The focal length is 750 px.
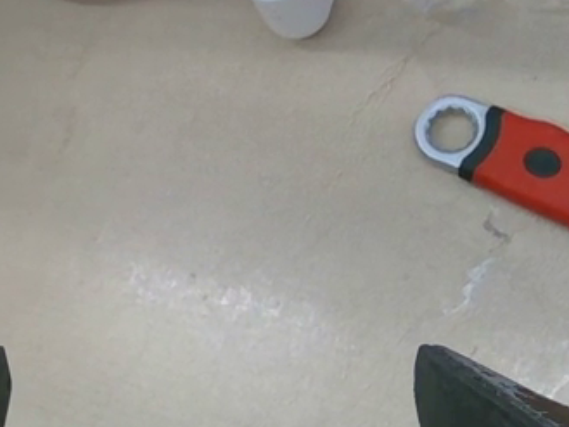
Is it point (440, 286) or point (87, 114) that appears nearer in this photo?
point (440, 286)

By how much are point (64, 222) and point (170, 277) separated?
2.77 inches

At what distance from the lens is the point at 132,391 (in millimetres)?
351

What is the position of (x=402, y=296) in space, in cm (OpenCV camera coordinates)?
(4.8, 3.5, 32.5)

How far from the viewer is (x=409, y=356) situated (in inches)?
12.52

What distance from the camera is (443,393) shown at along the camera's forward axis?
132 mm

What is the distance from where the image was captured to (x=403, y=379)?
0.317 metres

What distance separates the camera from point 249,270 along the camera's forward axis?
1.142 ft

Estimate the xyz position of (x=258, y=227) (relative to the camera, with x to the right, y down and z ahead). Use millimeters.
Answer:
(-13, 6, 352)

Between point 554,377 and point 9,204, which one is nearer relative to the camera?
point 554,377

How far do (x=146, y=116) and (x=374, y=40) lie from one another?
0.123 metres

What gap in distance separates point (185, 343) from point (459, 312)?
12.3 centimetres

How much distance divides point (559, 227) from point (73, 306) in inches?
8.96

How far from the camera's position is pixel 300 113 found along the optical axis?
36.1 cm

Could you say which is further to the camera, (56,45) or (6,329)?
(56,45)

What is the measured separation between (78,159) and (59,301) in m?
0.076

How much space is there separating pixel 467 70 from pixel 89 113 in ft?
0.646

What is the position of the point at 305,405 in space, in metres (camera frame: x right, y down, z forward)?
(0.008, 0.081, 0.326)

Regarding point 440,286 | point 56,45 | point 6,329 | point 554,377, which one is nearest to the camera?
point 554,377

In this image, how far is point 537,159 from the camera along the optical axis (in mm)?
308

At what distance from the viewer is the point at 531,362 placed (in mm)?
304

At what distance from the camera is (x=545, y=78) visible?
1.082 feet

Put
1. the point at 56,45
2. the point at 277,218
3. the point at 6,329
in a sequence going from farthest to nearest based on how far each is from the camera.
the point at 56,45
the point at 6,329
the point at 277,218
